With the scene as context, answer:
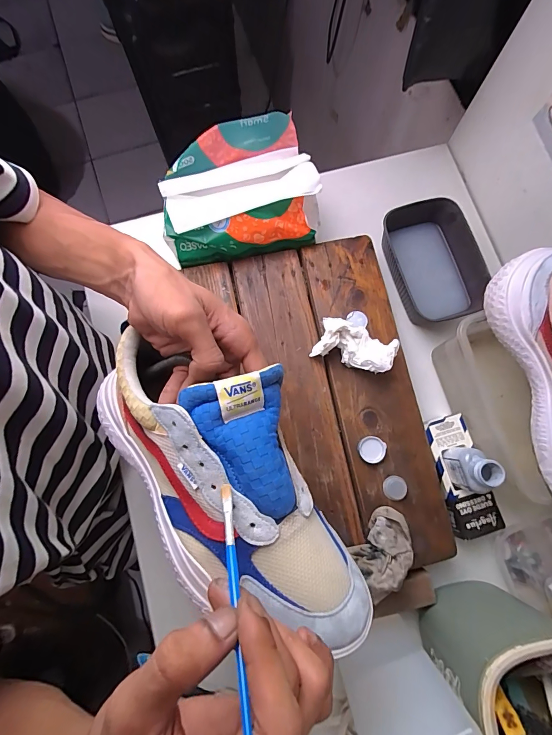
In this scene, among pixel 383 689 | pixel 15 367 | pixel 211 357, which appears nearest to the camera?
pixel 211 357

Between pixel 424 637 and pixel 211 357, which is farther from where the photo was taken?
pixel 424 637

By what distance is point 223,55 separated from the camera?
3.441 ft

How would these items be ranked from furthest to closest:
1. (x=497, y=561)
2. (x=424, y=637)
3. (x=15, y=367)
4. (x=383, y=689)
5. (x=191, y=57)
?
(x=191, y=57) > (x=497, y=561) > (x=424, y=637) > (x=383, y=689) > (x=15, y=367)

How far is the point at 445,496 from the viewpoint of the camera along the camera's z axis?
42.1 cm

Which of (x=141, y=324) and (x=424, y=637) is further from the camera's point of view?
(x=424, y=637)

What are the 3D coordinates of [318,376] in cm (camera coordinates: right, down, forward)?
(5.4, 1.1, 43.8)

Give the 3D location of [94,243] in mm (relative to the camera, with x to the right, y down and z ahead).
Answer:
(-153, -104, 293)

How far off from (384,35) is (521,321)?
2.696ft

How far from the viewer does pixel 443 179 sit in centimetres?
51.8

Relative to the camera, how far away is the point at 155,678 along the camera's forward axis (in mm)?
143

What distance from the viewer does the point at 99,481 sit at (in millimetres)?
380

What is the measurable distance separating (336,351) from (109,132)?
1.881 m

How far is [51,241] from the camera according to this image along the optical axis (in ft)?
1.032

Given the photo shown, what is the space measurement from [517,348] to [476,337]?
0.402ft

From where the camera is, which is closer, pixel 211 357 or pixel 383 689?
pixel 211 357

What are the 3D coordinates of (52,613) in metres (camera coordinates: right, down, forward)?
(-0.601, 0.660, 0.934)

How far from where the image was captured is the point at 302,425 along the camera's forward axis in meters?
0.425

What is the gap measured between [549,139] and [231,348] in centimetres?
45.8

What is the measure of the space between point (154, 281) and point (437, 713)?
39.0 cm

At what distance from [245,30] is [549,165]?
4.032ft

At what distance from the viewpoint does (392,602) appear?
15.26 inches

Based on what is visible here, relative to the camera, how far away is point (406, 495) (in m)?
0.405
